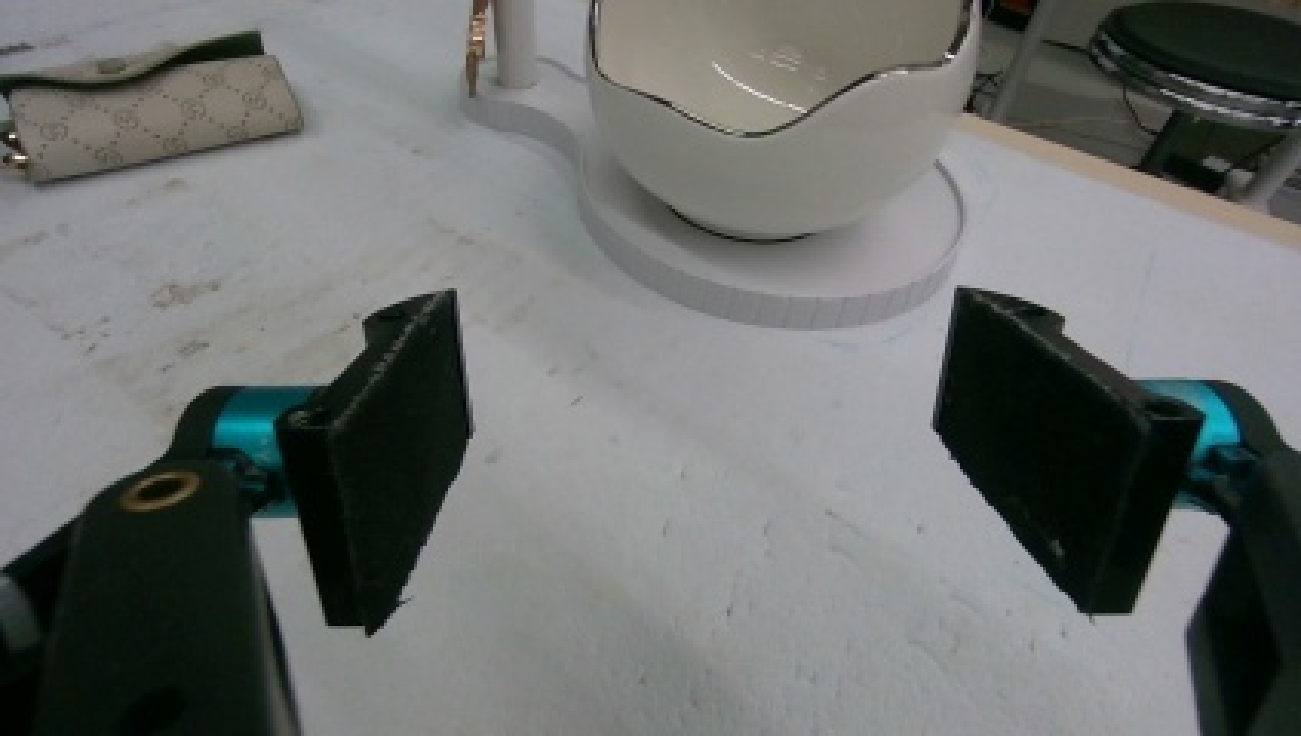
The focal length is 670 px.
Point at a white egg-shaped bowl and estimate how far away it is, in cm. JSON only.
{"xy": [777, 102], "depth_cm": 29.0}
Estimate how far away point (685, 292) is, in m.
0.244
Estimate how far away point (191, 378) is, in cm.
20.5
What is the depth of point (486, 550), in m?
0.175
